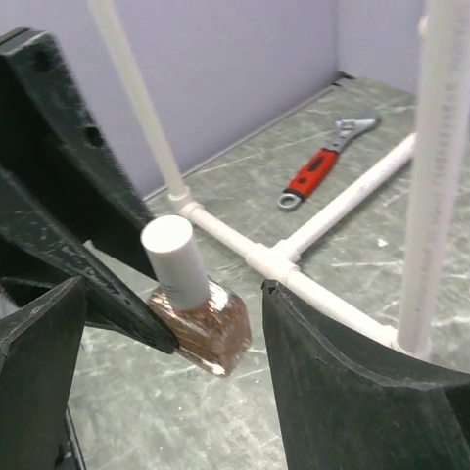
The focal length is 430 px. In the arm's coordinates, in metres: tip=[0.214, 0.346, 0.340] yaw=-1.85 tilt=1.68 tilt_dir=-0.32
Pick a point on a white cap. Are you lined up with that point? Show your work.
White cap: at (174, 257)
Going straight down, the gripper lands at: (170, 286)
Error right in the picture ≈ 0.009 m
Error up in the picture ≈ -0.009 m, ignoring height (the point only appears above the landing spot because of the viewpoint)
Picture right, in the arm's axes = (cos(yaw), sin(yaw)) = (cos(-1.85), sin(-1.85)) = (-0.276, -0.961)
Picture up, in the arm's axes = (-sin(yaw), cos(yaw)) = (0.961, -0.276)
Move = error right · picture right + error up · picture up = 0.009 · (-0.276, -0.961) + (-0.009) · (0.961, -0.276) = (-0.011, -0.006) m
Target = tip + move = (0.214, 0.346) + (-0.011, -0.006) = (0.203, 0.340) m
Distance to move = √((-0.011)² + (-0.006)²) = 0.013 m
Lined up (within 0.02 m)? 0.013 < 0.02, so yes
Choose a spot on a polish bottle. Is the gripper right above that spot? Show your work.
Polish bottle: at (204, 312)
Going straight down, the gripper lands at: (170, 286)
Error right in the picture ≈ 0.010 m
Error up in the picture ≈ -0.009 m
Picture right, in the arm's axes = (cos(yaw), sin(yaw)) = (cos(-1.85), sin(-1.85)) = (-0.276, -0.961)
Picture up, in the arm's axes = (-sin(yaw), cos(yaw)) = (0.961, -0.276)
Move = error right · picture right + error up · picture up = 0.010 · (-0.276, -0.961) + (-0.009) · (0.961, -0.276) = (-0.011, -0.007) m
Target = tip + move = (0.214, 0.346) + (-0.011, -0.007) = (0.203, 0.339) m
Distance to move = √((-0.011)² + (-0.007)²) = 0.013 m
Lined up (within 0.02 m)? 0.013 < 0.02, so yes
